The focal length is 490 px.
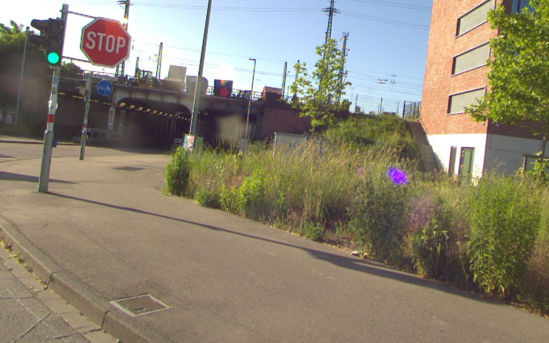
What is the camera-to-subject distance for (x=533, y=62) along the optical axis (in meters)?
10.5

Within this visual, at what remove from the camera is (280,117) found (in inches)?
1845

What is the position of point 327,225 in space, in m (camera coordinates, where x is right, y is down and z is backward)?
(0.84, 0.81, -7.79)

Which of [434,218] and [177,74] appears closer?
[434,218]

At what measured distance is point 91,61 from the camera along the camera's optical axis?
9.23m

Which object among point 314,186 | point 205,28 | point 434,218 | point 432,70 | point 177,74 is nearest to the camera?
point 434,218

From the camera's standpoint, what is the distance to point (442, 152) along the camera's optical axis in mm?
39083

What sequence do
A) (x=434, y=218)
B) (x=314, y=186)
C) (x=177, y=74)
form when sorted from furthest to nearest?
(x=177, y=74) → (x=314, y=186) → (x=434, y=218)

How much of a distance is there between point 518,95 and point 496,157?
22519mm

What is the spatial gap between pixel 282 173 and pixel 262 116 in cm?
3815

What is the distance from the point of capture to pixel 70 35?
9.41 meters

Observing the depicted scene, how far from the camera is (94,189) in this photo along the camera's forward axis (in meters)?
10.1

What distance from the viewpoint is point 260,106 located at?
47.0 meters

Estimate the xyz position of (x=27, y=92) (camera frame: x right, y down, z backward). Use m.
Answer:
(-23.19, -7.16, -46.35)

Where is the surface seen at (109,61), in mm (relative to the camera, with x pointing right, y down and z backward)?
(-3151, -2032, -9336)

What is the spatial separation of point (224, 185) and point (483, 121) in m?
7.13

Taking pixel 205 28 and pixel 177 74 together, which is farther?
pixel 177 74

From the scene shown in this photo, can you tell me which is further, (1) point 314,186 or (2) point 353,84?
(2) point 353,84

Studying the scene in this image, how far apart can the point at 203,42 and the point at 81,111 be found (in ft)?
147

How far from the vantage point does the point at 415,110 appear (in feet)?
157

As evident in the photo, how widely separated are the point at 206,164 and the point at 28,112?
131 ft

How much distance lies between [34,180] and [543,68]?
11.4m

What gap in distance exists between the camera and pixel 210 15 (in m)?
15.3
